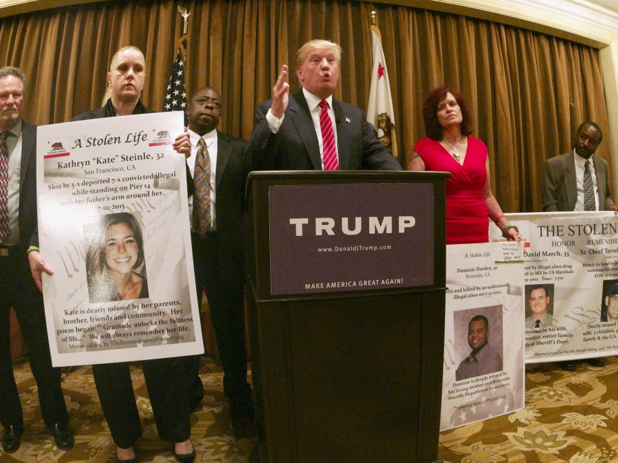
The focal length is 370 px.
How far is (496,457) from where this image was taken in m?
1.34

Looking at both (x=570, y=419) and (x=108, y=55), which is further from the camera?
(x=108, y=55)

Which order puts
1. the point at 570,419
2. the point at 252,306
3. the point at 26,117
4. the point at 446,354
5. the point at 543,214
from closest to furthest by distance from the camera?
1. the point at 252,306
2. the point at 446,354
3. the point at 570,419
4. the point at 543,214
5. the point at 26,117

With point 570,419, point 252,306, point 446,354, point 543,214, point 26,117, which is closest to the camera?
point 252,306

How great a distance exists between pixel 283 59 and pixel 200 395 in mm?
2299

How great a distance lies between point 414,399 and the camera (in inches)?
36.8

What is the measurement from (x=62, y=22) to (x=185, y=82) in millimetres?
1138

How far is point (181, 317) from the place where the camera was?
3.71ft

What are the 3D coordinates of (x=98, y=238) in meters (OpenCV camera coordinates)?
(-0.63, 0.02, 1.12)

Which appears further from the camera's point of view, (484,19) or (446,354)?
(484,19)

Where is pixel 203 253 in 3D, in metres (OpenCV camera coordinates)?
(-0.47, 0.10, 1.66)

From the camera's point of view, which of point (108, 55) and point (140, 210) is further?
point (108, 55)

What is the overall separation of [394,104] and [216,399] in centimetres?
244

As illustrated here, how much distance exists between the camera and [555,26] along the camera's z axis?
3277mm

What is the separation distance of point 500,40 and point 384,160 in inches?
106

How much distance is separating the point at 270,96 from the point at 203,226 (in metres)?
1.53

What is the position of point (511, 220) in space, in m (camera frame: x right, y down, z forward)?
(1.15, -0.06, 2.12)

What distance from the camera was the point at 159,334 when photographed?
1118mm

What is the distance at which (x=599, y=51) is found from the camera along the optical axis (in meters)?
3.64

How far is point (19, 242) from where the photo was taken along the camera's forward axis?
152 cm

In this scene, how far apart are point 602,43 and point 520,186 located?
1.72 meters

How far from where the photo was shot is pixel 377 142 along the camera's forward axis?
1.50 m

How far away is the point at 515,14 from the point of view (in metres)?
3.14
